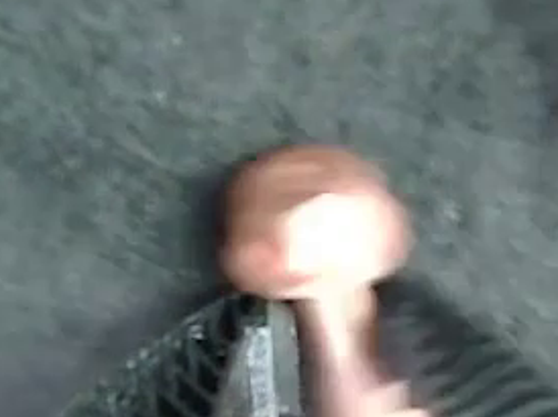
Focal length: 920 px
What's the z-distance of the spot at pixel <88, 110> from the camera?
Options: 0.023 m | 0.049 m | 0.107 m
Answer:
0.107 m
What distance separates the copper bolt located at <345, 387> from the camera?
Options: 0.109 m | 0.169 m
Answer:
0.109 m
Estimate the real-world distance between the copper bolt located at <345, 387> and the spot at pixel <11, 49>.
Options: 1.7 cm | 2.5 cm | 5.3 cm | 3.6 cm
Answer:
5.3 cm
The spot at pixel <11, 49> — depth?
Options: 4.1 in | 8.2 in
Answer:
4.1 in
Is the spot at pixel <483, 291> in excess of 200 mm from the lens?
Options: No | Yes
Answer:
No
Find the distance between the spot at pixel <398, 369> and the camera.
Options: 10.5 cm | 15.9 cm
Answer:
10.5 cm
